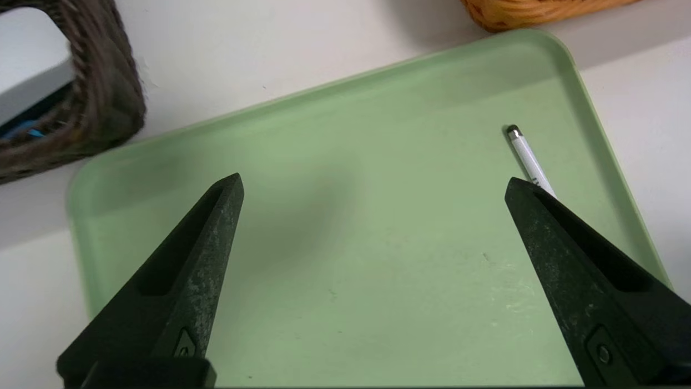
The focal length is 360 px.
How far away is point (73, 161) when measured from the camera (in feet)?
0.86

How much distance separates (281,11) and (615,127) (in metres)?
0.28

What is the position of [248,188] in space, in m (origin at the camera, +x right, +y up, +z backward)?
(-0.071, 0.004, -0.261)

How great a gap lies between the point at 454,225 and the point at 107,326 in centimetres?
22.6

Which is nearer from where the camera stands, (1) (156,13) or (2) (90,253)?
(2) (90,253)

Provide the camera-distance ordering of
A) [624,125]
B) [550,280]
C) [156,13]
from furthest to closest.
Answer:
[156,13] → [624,125] → [550,280]

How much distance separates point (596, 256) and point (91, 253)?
0.30m

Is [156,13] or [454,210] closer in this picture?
[454,210]

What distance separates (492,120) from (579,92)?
7.0cm

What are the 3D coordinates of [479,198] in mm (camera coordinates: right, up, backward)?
(97, -3, -259)

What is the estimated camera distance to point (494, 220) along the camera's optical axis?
0.841ft

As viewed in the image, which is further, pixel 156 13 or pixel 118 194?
pixel 156 13

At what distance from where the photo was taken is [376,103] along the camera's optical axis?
10.64 inches

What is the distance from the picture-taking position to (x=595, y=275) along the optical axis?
0.255ft

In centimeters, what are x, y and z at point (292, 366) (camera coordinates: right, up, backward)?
(-3.6, -11.7, -24.2)

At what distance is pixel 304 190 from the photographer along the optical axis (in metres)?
0.26

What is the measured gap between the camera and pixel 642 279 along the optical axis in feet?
0.25

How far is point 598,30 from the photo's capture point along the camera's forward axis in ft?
0.93

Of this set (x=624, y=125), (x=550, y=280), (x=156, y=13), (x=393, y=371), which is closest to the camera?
(x=550, y=280)

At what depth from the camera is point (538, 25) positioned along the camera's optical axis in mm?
280

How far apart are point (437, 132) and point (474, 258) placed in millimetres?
95

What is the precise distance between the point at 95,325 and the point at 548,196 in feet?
0.38

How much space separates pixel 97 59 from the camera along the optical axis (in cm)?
17.2
